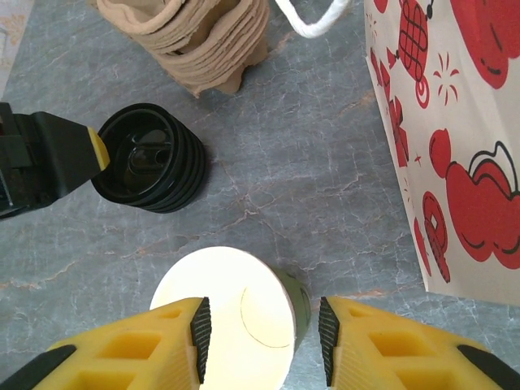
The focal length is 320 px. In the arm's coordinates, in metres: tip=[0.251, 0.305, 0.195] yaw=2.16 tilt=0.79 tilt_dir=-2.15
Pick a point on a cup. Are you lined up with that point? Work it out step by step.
Cup: pixel (237, 302)
Where the gripper would land if it went straight down: (346, 289)
Gap right in the picture ≈ -0.090 m
Gap up in the picture ≈ -0.010 m
Picture right, in the arm's axes = (cos(yaw), sin(yaw)) = (cos(2.16), sin(2.16)) = (-0.556, 0.831)
Picture up, in the arm's axes = (-sin(yaw), cos(yaw)) = (-0.831, -0.556)
Move = gap right × picture right + gap up × picture up = -0.090 × (-0.556, 0.831) + (-0.010) × (-0.831, -0.556) = (0.058, -0.069) m
Target = tip + move = (0.251, 0.305) + (0.058, -0.069) = (0.309, 0.236) m
Length of the move = √(0.058² + (-0.069)²) = 0.090 m
Lined up (within 0.02 m)? 0.090 ≥ 0.02, so no
